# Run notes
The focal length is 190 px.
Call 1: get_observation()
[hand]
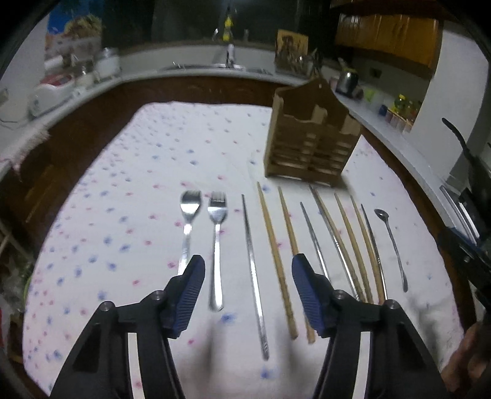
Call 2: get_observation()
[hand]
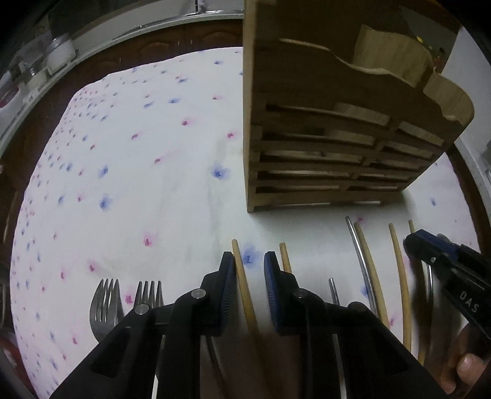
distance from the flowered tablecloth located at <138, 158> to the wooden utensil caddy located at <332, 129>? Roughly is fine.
15 cm
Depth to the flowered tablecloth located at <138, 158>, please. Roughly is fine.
14 cm
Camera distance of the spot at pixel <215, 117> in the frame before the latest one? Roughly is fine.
48 cm
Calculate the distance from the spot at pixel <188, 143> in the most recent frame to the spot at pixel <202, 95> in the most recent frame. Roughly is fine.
8 cm
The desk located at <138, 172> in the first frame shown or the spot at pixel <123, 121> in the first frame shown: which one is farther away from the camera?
The spot at pixel <123, 121> in the first frame shown
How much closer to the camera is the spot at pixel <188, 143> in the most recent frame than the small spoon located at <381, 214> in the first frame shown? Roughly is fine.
17 cm
